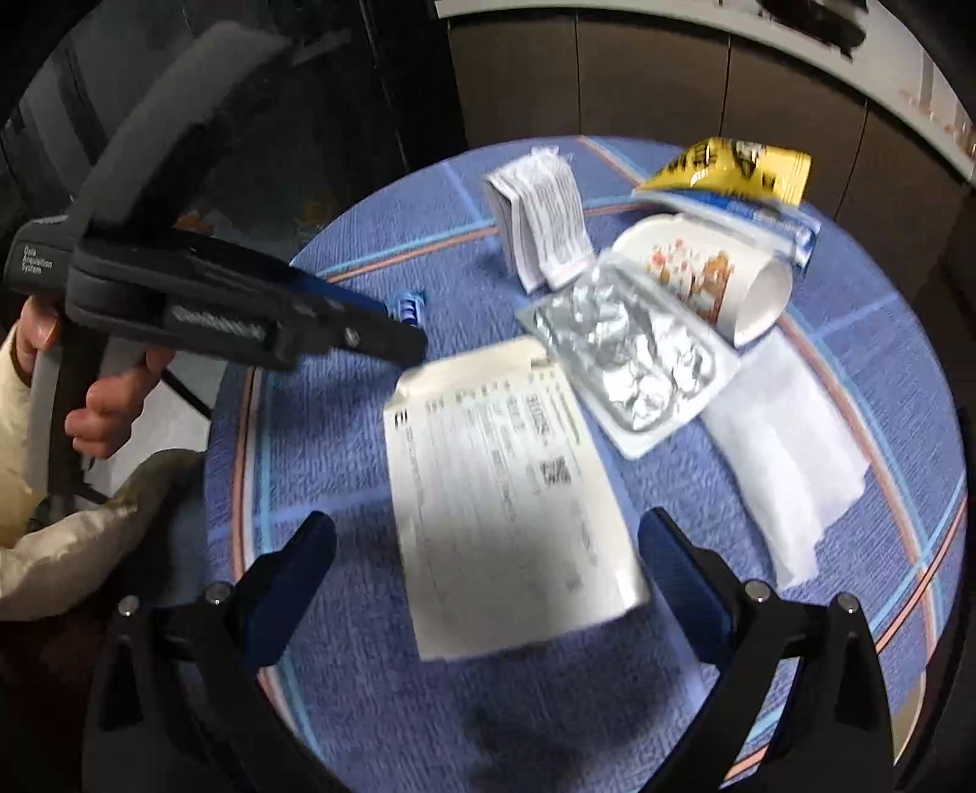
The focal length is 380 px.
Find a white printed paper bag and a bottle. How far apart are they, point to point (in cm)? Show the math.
White printed paper bag: pixel (505, 488), depth ≈ 14.8 cm
Bottle: pixel (407, 304), depth ≈ 20.4 cm
Gap in the image plane ≈ 10.5 cm
Depth gap = 20.4 - 14.8 = 5.6 cm
Straight-line distance = √(gap in the image plane² + depth gap²) = √(10.5² + 5.6²) = 11.9 cm
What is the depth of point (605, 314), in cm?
18.6
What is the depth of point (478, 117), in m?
0.75
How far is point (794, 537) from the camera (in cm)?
11.5
